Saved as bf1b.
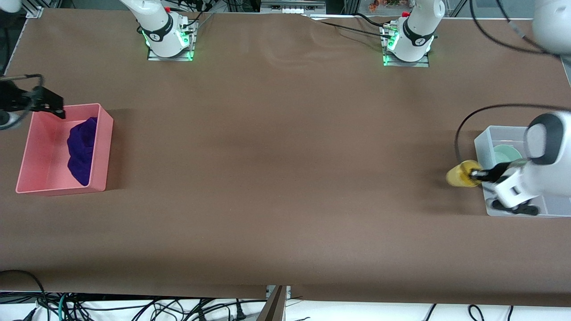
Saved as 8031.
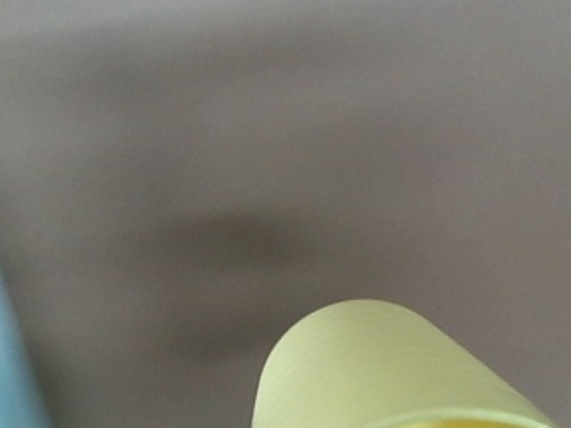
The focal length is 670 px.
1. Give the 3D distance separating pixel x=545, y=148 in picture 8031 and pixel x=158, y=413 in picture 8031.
It's about 253 millimeters.
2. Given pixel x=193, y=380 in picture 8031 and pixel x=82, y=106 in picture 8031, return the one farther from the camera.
Pixel x=193, y=380 in picture 8031.
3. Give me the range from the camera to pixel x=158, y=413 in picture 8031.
Pixel x=158, y=413 in picture 8031 sits about 380 millimeters away.
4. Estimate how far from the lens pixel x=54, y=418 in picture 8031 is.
Maybe 378 millimeters.
